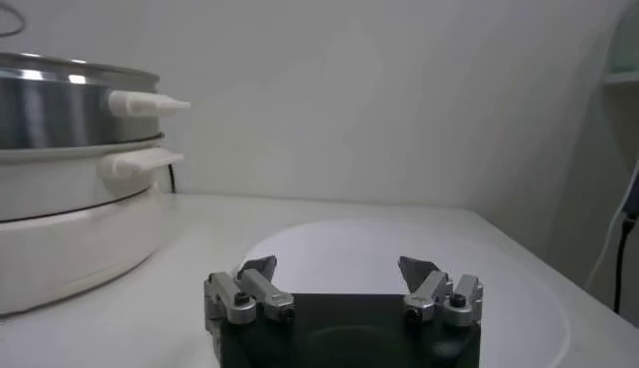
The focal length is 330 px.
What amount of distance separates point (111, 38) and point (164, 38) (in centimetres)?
10.5

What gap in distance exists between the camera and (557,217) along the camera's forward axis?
0.70m

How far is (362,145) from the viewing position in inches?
26.33

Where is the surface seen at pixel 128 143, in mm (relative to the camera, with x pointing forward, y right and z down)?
(338, -203, -43)

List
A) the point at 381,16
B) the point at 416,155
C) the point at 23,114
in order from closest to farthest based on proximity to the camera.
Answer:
the point at 23,114
the point at 381,16
the point at 416,155

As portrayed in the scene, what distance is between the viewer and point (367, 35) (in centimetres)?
61.7

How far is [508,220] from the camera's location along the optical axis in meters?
0.71

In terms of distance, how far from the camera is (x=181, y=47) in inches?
24.76

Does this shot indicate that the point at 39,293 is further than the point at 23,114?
Yes

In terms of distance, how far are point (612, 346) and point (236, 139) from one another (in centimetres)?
62.6

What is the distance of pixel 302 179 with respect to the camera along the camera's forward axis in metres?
0.69

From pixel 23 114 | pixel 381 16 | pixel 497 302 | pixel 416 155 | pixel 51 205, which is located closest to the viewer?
pixel 23 114

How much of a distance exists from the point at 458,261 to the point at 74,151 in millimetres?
436

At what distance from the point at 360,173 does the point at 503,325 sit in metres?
0.42

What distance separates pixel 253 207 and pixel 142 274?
0.930ft

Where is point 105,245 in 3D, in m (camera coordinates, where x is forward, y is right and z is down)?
(0.331, -0.222, 0.061)

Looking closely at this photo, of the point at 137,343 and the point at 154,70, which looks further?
the point at 154,70

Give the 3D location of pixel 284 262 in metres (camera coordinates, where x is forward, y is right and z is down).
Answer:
(0.394, -0.047, 0.093)

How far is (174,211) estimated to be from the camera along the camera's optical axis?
59.3 centimetres

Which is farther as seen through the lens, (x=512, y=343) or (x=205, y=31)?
(x=205, y=31)

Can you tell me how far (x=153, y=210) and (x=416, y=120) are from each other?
19.65 inches

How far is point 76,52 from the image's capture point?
636 millimetres

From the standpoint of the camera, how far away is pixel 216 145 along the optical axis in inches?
26.49
